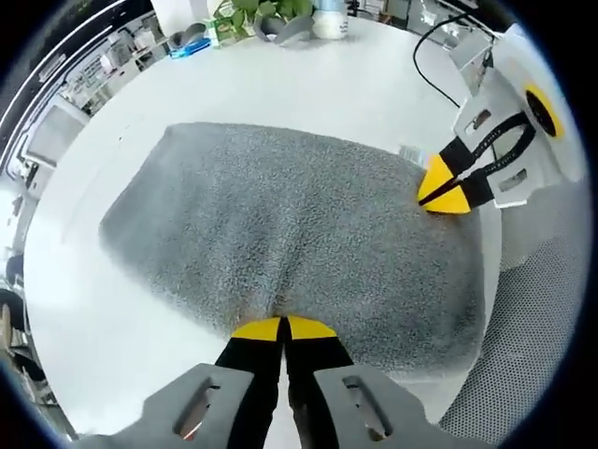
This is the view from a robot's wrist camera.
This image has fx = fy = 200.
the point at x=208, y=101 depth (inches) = 9.2
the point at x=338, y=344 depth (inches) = 2.9
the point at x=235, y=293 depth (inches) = 4.7
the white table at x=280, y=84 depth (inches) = 9.2
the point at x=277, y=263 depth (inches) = 4.9
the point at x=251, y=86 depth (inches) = 9.4
